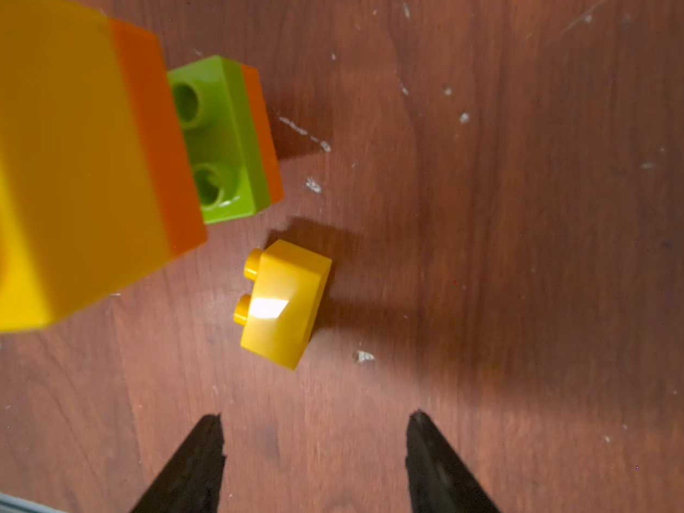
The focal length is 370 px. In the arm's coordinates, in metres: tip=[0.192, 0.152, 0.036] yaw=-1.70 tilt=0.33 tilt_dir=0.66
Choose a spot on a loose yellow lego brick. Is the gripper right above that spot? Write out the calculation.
Loose yellow lego brick: pixel (281, 303)
Going straight down, the gripper lands at: (339, 371)
Error right in the picture ≈ -0.014 m
Error up in the picture ≈ 0.028 m
Picture right, in the arm's axes = (cos(yaw), sin(yaw)) = (cos(-1.70), sin(-1.70)) = (-0.129, -0.992)
Picture up, in the arm's axes = (-sin(yaw), cos(yaw)) = (0.992, -0.129)
Move = error right × picture right + error up × picture up = -0.014 × (-0.129, -0.992) + 0.028 × (0.992, -0.129) = (0.030, 0.010) m
Target = tip + move = (0.192, 0.152) + (0.030, 0.010) = (0.222, 0.162) m
Distance to move = √(0.030² + 0.010²) = 0.032 m
Lined up (within 0.02 m)? 0.032 ≥ 0.02, so no
